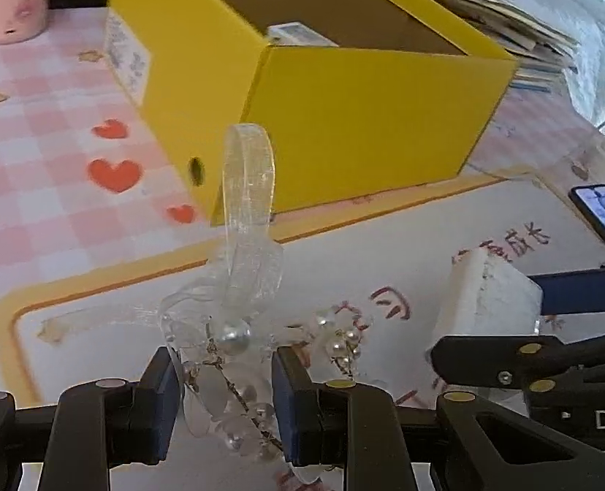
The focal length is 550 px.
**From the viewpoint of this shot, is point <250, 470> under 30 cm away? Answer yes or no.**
Yes

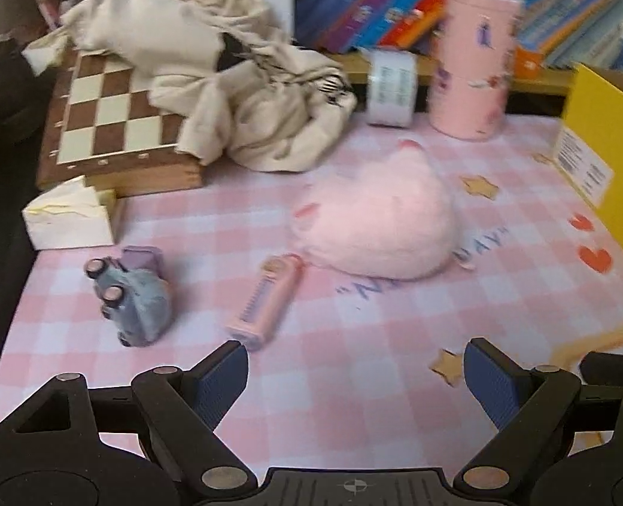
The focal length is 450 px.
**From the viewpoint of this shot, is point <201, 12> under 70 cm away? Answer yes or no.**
Yes

